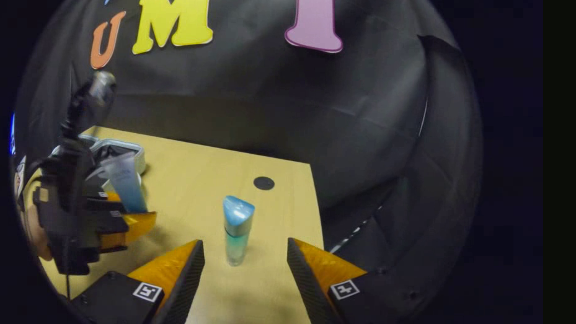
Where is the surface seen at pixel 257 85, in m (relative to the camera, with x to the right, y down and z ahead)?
(-0.085, -0.275, 0.596)

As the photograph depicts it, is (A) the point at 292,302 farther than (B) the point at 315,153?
No

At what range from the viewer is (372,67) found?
0.574 metres

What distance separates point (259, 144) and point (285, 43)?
1.308 feet

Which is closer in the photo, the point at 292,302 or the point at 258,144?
the point at 292,302

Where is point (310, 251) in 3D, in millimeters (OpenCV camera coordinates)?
(18, 65, 120)

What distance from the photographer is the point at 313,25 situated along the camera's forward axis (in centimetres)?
49.3

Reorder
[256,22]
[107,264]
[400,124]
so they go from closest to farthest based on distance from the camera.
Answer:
[107,264] → [256,22] → [400,124]

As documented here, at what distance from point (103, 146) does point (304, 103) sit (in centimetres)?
64.7

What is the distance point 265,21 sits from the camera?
486mm

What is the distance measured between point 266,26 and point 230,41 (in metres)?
0.123

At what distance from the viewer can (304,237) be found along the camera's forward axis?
1.297ft

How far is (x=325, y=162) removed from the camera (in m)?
0.752

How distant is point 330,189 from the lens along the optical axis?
821mm

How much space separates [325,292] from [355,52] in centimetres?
69.6

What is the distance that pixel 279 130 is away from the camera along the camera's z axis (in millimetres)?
681

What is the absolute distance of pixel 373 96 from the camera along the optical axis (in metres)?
0.622

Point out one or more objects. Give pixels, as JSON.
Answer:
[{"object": "bottle", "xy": [238, 232]}]
